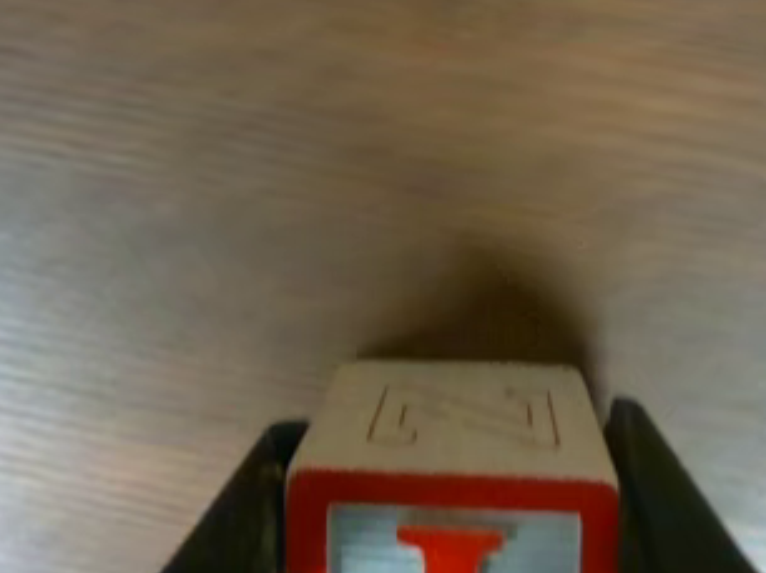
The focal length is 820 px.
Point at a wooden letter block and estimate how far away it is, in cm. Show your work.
Pixel: (450, 478)
Opposite edges: (287, 493), (616, 493)
Span in the image = 616 - 287 = 329 px
Real span ≈ 3.1 cm
Depth = focal length × real span / span in the image = 820 × 3.1 / 329 = 7.7 cm
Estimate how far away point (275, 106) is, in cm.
10.1
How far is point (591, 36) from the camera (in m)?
0.097
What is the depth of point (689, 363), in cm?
10.2
